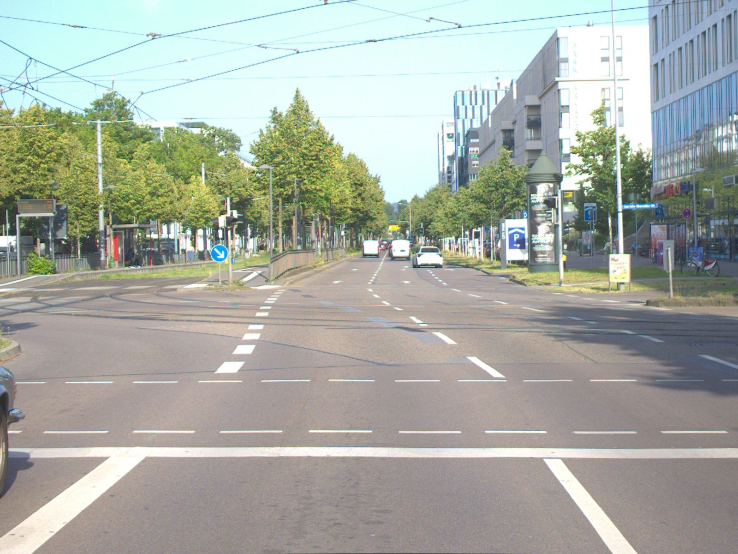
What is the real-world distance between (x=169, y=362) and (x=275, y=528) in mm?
11601

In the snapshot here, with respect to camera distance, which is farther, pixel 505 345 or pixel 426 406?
pixel 505 345

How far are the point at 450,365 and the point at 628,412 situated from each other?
205 inches

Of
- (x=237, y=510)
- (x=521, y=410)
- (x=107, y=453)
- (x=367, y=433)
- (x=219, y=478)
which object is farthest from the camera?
(x=521, y=410)

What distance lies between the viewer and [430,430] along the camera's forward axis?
13.0 m

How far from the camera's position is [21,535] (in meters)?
8.19

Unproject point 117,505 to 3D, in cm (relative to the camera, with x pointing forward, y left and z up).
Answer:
(932, 148, -133)

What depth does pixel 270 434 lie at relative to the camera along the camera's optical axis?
41.8 ft

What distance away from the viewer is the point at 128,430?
13044 millimetres

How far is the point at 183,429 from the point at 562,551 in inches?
230

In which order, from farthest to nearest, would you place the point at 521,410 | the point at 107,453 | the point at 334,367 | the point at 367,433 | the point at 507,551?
the point at 334,367 > the point at 521,410 > the point at 367,433 > the point at 107,453 > the point at 507,551

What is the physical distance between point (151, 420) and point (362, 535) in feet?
19.5

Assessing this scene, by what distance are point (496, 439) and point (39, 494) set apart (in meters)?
4.10

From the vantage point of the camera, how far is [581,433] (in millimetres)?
12956

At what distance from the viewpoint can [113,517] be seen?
8.87 meters

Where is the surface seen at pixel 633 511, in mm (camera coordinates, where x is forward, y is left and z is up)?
(9141, -1532, -1348)

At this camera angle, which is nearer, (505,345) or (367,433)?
(367,433)

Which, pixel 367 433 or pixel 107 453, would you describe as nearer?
pixel 107 453

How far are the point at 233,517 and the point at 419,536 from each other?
4.06 feet

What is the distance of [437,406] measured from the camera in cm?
1478

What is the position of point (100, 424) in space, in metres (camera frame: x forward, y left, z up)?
(13.55, 2.30, -1.25)

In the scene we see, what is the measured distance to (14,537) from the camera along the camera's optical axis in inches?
328

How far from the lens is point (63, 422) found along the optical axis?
13709 millimetres
